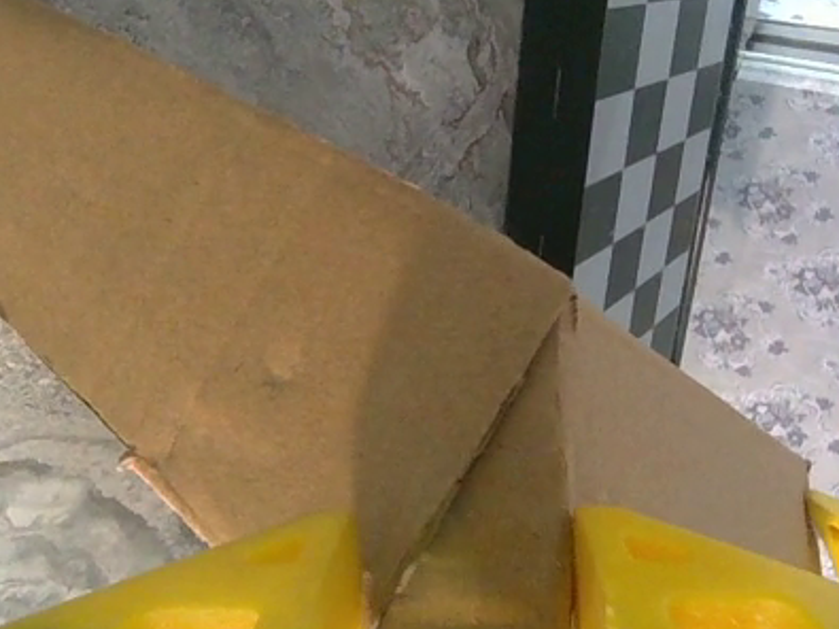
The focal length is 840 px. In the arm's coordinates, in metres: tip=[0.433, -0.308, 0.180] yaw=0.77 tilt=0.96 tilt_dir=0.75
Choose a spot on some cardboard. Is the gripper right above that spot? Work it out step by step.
Cardboard: pixel (298, 336)
Where the gripper would land: (437, 541)
Gap right in the image ≈ 0.010 m, after correcting for the viewing angle (in raw pixels, the point is left of the landing spot)
Gap up in the image ≈ 0.011 m
Image right, in the arm's axes = (cos(yaw), sin(yaw)) = (cos(0.77), sin(0.77)) = (0.718, 0.696)
Image up, in the arm's axes = (-sin(yaw), cos(yaw)) = (-0.696, 0.718)
Move = gap right × image right + gap up × image up = 0.010 × (0.718, 0.696) + 0.011 × (-0.696, 0.718) = (0.000, 0.015) m
Goal = tip + move = (0.433, -0.308) + (0.000, 0.015) = (0.433, -0.293) m
Distance to move = √(0.000² + 0.015²) = 0.015 m
Lined up (within 0.02 m)? 0.015 < 0.02, so yes
